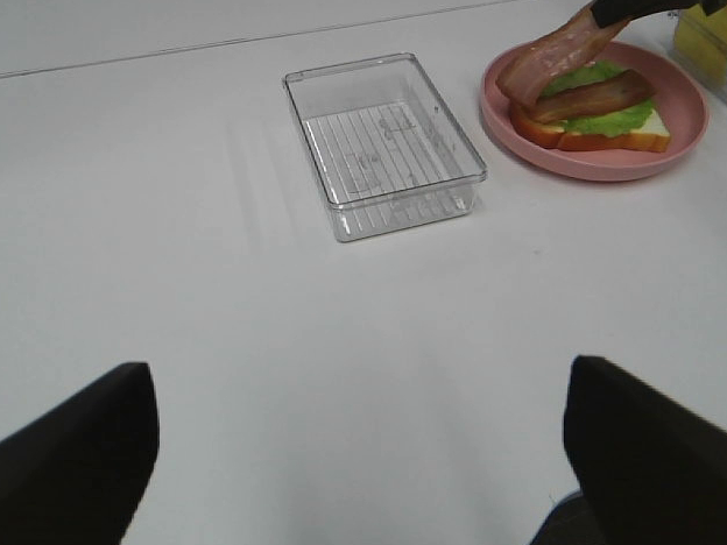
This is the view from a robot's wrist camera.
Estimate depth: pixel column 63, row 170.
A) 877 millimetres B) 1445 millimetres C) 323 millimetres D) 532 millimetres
D
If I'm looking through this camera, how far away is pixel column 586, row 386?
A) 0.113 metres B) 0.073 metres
A
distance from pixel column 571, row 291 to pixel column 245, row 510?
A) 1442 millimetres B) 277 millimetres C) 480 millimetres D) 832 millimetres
B
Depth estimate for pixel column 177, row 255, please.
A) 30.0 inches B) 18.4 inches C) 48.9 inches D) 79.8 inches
B
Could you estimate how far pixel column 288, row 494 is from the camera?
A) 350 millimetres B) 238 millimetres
A
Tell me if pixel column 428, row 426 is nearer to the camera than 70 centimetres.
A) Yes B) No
A
